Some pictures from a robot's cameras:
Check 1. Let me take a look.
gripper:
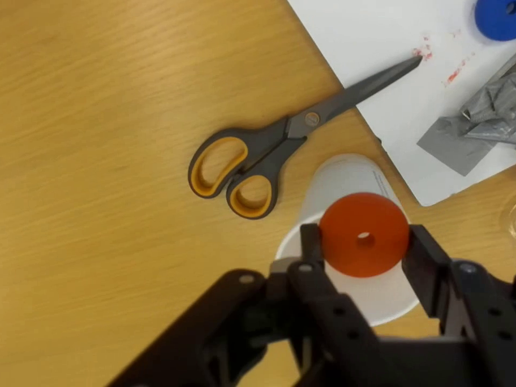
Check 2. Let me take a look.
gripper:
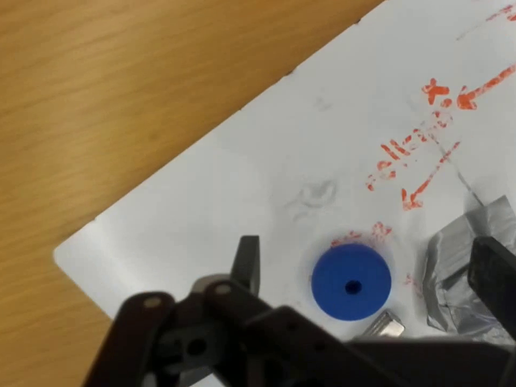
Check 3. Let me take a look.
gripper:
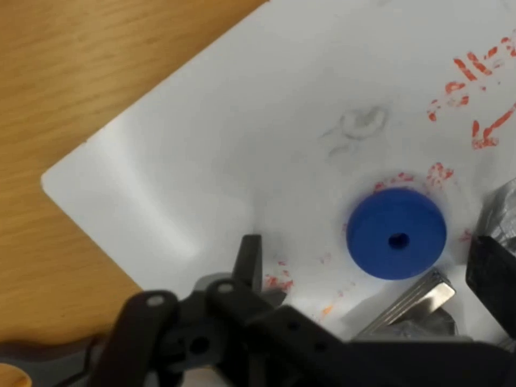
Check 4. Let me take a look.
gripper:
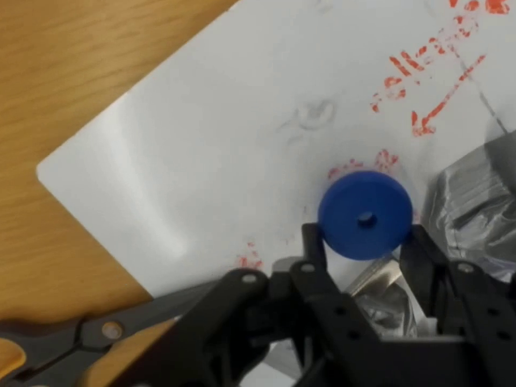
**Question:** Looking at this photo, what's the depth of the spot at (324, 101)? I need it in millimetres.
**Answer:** roughly 164 mm

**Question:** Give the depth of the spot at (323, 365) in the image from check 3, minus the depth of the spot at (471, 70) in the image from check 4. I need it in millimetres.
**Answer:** -74 mm

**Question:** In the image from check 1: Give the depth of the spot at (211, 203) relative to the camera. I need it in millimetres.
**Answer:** roughly 348 mm

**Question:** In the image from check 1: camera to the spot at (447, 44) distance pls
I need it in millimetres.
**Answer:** roughly 250 mm

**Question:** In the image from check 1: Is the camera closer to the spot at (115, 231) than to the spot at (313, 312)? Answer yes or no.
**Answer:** no

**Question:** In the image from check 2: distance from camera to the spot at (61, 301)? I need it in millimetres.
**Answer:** roughly 212 mm

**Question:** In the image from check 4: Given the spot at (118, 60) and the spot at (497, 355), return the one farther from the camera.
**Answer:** the spot at (118, 60)

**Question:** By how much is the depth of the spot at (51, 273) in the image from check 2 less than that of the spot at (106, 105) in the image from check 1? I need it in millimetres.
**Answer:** 114 mm

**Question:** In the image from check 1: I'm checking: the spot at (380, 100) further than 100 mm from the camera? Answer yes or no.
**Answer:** yes

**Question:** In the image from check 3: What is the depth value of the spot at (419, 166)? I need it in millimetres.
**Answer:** roughly 150 mm

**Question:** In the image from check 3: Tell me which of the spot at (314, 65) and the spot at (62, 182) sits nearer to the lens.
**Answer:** the spot at (314, 65)

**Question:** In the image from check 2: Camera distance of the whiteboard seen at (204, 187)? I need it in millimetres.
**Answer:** roughly 190 mm

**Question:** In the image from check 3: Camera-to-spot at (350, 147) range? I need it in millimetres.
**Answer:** roughly 149 mm

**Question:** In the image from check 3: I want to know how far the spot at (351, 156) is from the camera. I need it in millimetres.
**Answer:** roughly 151 mm

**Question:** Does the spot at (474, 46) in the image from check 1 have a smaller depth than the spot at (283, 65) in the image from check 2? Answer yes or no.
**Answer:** no

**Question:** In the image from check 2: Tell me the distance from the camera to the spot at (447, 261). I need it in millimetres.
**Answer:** roughly 191 mm

